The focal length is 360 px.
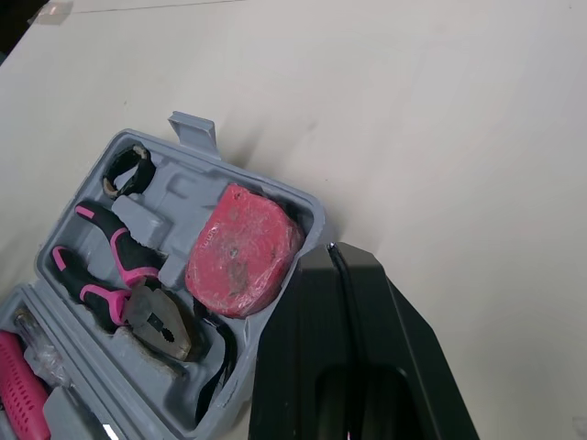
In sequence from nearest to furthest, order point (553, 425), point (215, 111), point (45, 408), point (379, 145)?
point (553, 425) → point (379, 145) → point (45, 408) → point (215, 111)

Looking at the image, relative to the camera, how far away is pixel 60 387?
0.201 meters

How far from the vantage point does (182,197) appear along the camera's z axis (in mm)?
215

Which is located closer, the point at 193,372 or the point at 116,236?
the point at 193,372

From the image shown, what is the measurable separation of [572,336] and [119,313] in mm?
205

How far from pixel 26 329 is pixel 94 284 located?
0.069m

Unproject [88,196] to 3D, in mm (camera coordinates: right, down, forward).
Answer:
(-151, -19, 261)

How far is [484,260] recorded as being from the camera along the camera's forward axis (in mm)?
136

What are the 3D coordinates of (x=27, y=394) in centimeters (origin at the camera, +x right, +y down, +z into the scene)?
(-15.7, 10.1, 20.9)

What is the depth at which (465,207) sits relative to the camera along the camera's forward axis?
5.74 inches

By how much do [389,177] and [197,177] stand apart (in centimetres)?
11.1

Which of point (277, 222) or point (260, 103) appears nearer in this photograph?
point (277, 222)

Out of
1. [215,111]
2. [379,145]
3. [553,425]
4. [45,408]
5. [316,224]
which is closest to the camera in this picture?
[553,425]

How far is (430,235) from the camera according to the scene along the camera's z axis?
14.7 cm

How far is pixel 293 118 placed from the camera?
0.212 m

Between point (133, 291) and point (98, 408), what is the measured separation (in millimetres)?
60

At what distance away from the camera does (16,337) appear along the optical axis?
9.64 inches

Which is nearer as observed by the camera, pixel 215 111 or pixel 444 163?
pixel 444 163

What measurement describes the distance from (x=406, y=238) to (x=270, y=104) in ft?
0.421

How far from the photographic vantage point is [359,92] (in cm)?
19.7

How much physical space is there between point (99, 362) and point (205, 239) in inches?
3.59

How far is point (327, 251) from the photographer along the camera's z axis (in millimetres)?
90

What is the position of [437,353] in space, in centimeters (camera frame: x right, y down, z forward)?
(2.4, 2.2, 6.1)
